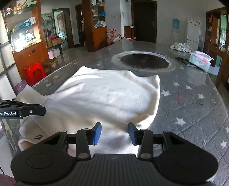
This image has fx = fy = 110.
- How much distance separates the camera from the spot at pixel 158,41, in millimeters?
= 3606
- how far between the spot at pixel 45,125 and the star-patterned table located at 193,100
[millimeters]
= 364
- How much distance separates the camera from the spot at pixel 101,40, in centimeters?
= 327.8
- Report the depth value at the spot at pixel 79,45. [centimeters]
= 407.7
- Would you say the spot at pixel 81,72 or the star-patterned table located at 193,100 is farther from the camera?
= spot at pixel 81,72
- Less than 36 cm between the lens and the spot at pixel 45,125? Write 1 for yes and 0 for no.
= 1
